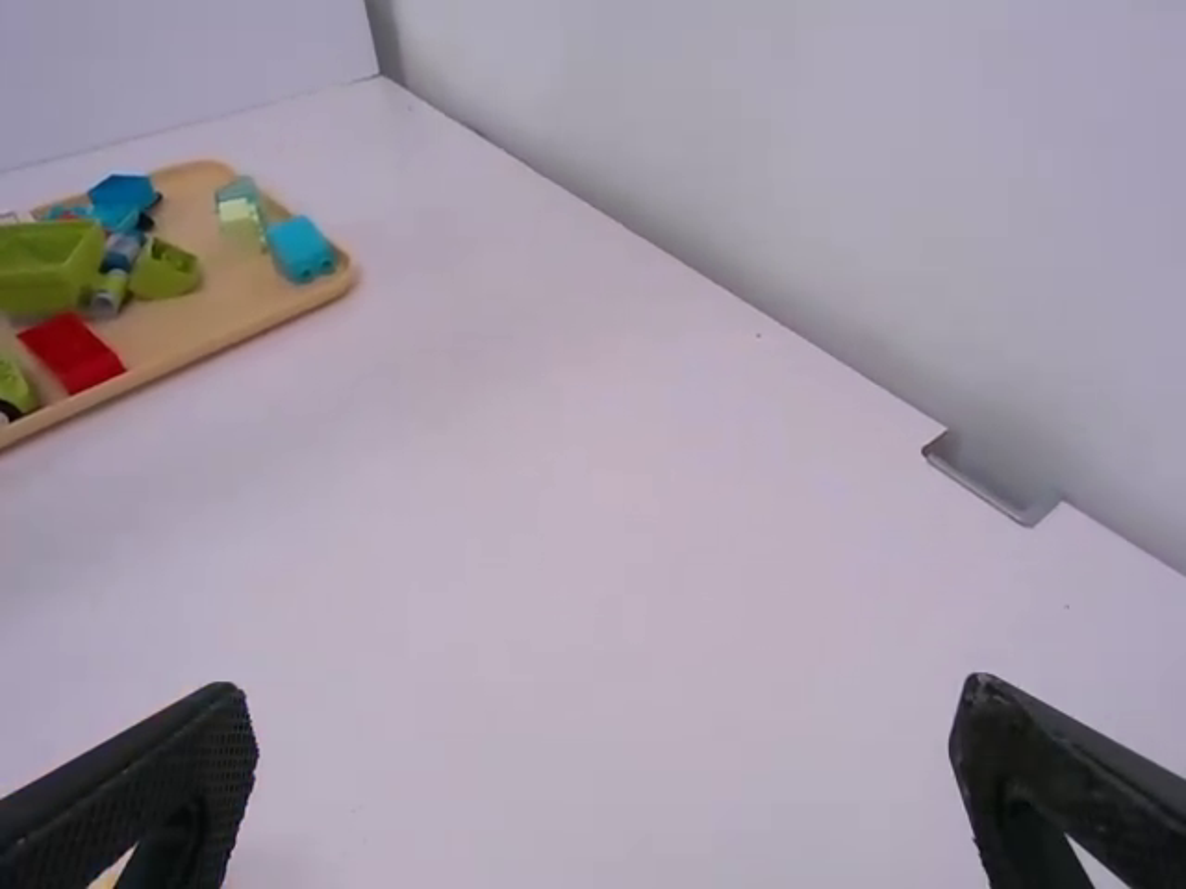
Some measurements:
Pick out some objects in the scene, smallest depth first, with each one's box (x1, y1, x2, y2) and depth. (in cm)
1. green toy part: [0, 356, 39, 426], 39.7 cm
2. red toy block: [19, 313, 126, 394], 41.2 cm
3. green toy part: [0, 220, 106, 317], 45.6 cm
4. green toy part: [128, 237, 200, 300], 48.1 cm
5. wooden tray: [0, 161, 358, 450], 49.4 cm
6. blue toy block: [267, 215, 335, 283], 49.5 cm
7. light green toy block: [217, 196, 267, 250], 51.0 cm
8. blue toy block: [87, 174, 159, 213], 55.9 cm

